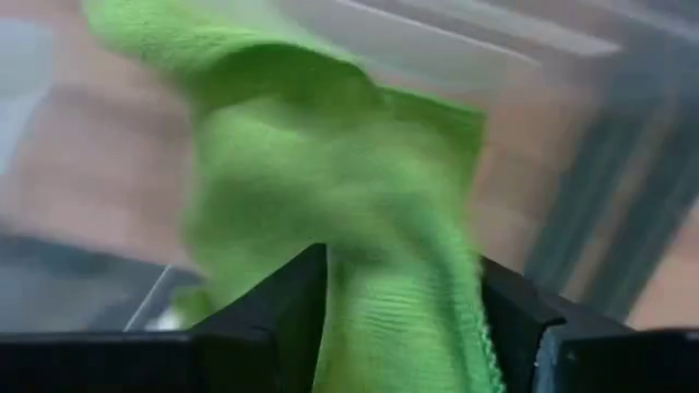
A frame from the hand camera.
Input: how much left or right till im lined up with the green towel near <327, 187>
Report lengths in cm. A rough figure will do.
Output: Maybe 2 centimeters to the left.
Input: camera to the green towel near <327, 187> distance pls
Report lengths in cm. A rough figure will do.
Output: The depth is 11 centimeters.
